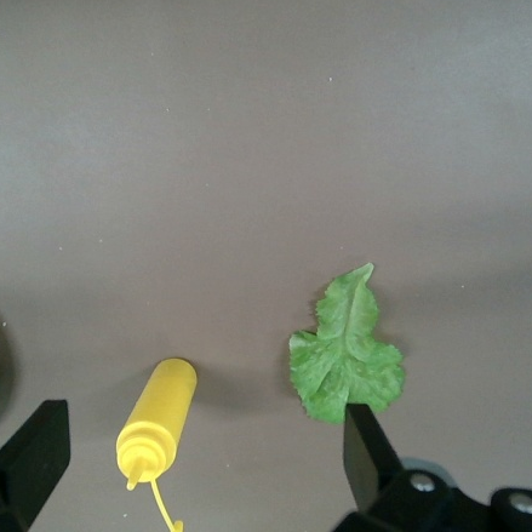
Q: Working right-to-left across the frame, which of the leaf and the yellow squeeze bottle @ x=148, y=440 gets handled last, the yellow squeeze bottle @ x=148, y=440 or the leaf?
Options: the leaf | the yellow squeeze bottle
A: the yellow squeeze bottle
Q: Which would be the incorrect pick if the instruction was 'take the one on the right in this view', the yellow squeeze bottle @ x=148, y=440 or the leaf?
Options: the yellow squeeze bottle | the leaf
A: the yellow squeeze bottle
